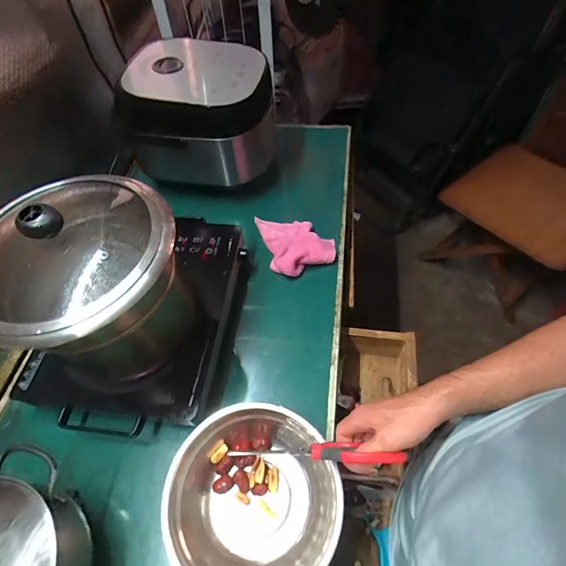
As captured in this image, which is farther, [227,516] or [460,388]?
[227,516]

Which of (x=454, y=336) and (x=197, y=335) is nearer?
(x=197, y=335)

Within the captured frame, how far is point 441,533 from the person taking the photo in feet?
1.056

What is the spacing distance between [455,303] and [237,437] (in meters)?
1.662

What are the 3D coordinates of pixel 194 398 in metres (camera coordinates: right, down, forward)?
(-0.138, 0.180, 0.552)

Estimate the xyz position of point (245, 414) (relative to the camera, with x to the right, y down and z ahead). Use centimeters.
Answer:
(-5.6, 19.5, 52.5)

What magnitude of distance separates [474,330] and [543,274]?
371 millimetres

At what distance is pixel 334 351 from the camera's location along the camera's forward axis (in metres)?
0.654

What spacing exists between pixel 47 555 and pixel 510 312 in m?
1.857

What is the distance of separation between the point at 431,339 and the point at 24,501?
62.16 inches

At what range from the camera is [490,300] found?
1810mm

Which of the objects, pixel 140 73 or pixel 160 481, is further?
pixel 140 73

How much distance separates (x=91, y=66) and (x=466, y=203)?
1206 millimetres

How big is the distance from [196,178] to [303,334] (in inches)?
18.49

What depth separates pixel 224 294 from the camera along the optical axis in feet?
2.256

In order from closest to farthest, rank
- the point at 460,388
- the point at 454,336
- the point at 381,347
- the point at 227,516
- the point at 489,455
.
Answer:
the point at 489,455, the point at 460,388, the point at 227,516, the point at 381,347, the point at 454,336

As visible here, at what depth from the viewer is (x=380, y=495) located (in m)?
0.645

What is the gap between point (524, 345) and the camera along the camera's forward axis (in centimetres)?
38.6

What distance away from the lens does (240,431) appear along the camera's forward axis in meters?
0.555

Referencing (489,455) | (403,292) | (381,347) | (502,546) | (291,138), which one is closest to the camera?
(502,546)

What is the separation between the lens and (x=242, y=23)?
1.013 m

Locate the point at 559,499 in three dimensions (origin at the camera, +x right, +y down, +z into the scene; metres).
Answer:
(0.176, 0.138, 0.226)

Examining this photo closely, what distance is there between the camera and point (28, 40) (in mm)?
706
